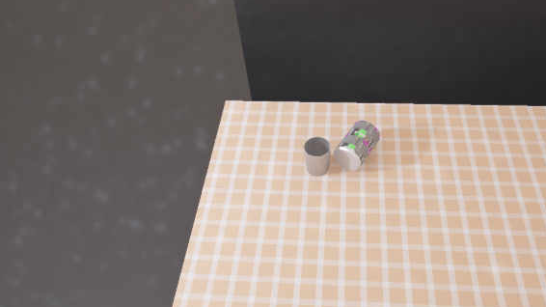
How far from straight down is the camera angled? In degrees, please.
Roughly 42 degrees

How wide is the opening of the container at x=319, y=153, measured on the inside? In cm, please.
Roughly 6.1 centimeters

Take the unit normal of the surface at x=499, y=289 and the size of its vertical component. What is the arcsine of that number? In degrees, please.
Roughly 90 degrees

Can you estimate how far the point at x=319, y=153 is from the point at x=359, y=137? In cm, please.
Roughly 10.7 centimeters

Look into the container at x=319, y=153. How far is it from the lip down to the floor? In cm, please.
Roughly 7.1 centimeters

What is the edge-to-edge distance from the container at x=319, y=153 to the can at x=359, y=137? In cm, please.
Roughly 1.0 centimeters

